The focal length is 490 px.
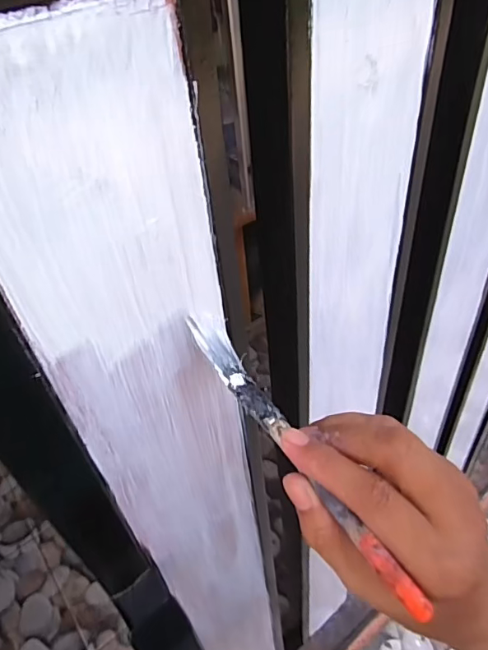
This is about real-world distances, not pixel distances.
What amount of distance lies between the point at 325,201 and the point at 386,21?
0.095 m

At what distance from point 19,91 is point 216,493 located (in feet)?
0.995

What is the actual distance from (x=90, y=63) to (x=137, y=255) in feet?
0.257

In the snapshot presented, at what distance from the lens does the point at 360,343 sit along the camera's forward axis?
1.378ft

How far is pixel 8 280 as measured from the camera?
0.185 metres

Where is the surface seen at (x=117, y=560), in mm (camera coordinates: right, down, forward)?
(-89, 165, 353)

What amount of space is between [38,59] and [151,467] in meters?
0.228

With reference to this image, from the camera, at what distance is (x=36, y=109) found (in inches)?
6.35

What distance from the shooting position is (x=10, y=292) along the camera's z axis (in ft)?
0.619

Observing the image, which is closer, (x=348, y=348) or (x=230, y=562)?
(x=348, y=348)

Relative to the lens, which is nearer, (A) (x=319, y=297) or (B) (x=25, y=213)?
(B) (x=25, y=213)

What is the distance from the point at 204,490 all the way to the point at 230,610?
0.804 feet

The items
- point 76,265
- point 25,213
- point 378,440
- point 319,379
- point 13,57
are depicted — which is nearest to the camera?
point 13,57

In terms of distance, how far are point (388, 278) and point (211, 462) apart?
0.642 ft

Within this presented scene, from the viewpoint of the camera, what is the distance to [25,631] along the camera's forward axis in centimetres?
134.8

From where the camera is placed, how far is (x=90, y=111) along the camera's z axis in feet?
0.566

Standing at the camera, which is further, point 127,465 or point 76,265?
point 127,465

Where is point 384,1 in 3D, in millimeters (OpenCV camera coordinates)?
(69, -160, 238)

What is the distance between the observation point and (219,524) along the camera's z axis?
0.408 m

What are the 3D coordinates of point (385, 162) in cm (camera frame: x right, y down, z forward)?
(8.9, -10.3, 30.8)

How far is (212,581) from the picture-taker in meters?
0.461

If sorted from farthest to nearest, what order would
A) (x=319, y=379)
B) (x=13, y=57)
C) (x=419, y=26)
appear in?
(x=319, y=379), (x=419, y=26), (x=13, y=57)

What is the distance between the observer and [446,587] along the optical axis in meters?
0.211
